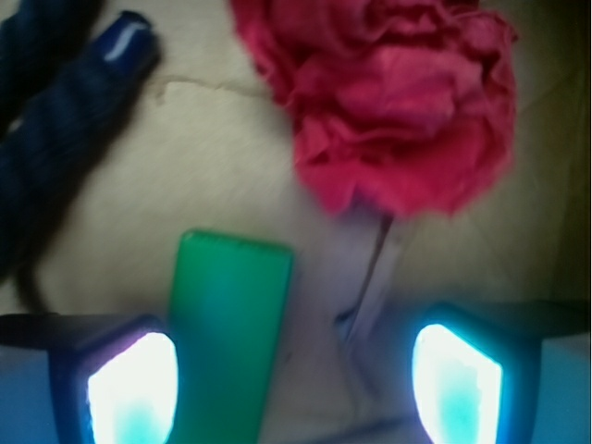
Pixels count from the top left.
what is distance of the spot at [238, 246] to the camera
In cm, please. 8.1
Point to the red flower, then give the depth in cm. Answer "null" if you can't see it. [388, 103], 5.4 cm
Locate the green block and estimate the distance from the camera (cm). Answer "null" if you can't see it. [227, 334], 8.2 cm
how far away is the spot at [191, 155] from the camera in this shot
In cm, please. 8.8
